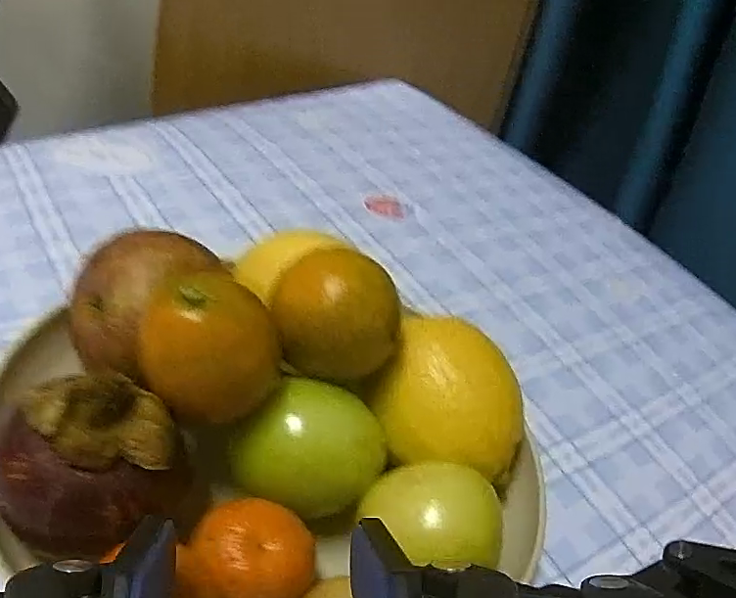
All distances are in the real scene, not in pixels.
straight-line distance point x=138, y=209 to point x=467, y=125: 0.297 metres.
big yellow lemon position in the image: x=452, y=398
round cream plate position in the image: x=529, y=482
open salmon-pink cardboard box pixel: No open salmon-pink cardboard box in this image.
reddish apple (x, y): x=125, y=297
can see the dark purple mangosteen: Yes.
